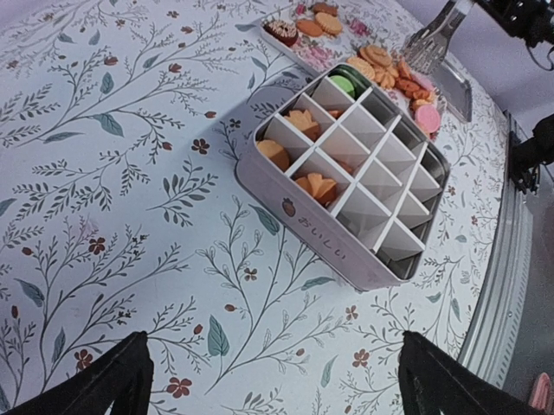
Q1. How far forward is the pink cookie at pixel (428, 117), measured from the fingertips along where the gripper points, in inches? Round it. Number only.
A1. 14

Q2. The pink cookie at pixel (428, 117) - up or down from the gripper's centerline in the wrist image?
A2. up

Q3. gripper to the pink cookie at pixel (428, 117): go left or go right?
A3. right

